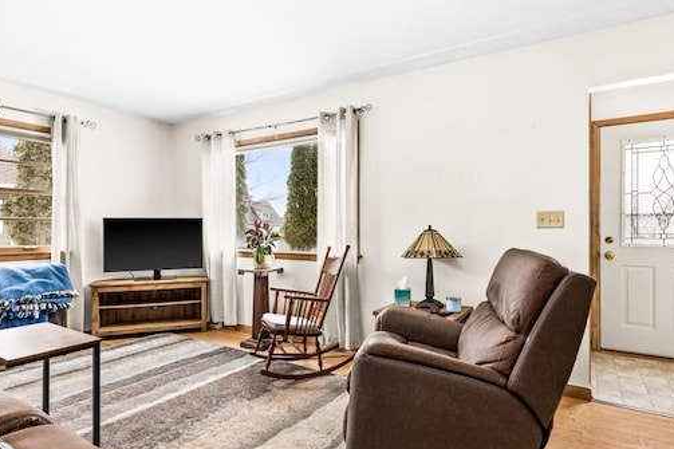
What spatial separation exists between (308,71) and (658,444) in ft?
11.1

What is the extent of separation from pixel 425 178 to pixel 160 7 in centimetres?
221

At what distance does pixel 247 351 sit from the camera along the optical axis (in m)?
3.72

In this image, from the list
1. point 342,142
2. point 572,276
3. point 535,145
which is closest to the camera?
point 572,276

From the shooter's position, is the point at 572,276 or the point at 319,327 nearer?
the point at 572,276

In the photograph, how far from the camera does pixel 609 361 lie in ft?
11.3

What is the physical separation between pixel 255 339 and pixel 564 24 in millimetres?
3528

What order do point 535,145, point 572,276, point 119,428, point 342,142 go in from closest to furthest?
point 572,276 < point 119,428 < point 535,145 < point 342,142

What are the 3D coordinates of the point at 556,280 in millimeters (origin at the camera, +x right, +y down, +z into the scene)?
(888, 228, 1679)

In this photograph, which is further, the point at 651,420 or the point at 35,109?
the point at 35,109

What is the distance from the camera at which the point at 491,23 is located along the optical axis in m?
2.72

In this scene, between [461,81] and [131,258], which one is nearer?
[461,81]

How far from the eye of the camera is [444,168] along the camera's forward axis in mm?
3354

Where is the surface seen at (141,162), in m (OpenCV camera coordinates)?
(-2.27, -0.71, 4.86)

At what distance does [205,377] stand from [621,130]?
397cm

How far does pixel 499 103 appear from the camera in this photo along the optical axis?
10.2 ft

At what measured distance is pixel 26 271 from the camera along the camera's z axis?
3518 millimetres

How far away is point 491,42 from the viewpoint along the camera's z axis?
2.97 metres

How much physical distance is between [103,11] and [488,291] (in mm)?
2891

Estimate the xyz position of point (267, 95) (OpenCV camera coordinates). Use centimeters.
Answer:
(-68, -126, 412)

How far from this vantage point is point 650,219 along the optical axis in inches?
138

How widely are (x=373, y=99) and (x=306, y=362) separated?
2346mm

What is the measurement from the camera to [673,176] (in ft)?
11.3
